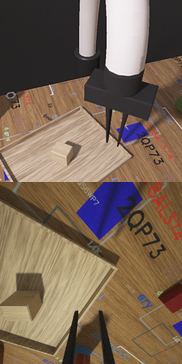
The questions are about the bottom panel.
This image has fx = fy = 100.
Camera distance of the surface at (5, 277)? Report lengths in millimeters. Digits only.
163
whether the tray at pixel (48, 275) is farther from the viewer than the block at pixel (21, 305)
yes
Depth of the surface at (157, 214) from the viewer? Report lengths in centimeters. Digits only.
13.4
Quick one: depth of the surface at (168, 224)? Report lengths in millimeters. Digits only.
139
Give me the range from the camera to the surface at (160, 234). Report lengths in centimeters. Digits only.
14.4
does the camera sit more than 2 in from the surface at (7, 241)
yes
